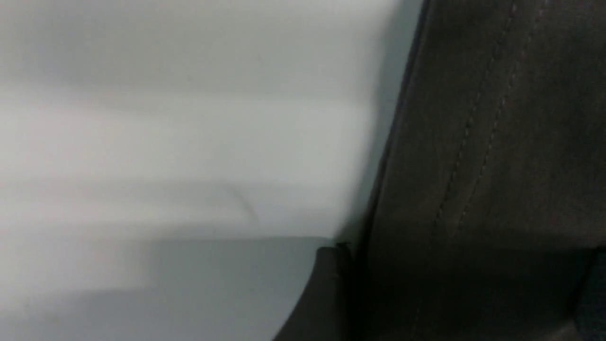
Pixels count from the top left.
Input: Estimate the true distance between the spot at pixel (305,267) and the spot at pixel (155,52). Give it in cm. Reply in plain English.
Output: The vector from the spot at pixel (305,267) to the spot at pixel (155,52) has a length of 6.5 centimeters.
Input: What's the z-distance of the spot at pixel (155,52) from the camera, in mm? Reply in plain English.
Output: From the lens, the spot at pixel (155,52) is about 87 millimeters away.
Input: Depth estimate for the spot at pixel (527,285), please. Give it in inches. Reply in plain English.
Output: The spot at pixel (527,285) has a depth from the camera of 4.3 inches.
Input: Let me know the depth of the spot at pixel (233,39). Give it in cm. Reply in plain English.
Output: The spot at pixel (233,39) has a depth from the camera of 8.8 centimeters.
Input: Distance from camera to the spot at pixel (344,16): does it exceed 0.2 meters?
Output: No.
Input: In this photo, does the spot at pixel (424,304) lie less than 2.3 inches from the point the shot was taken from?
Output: No.
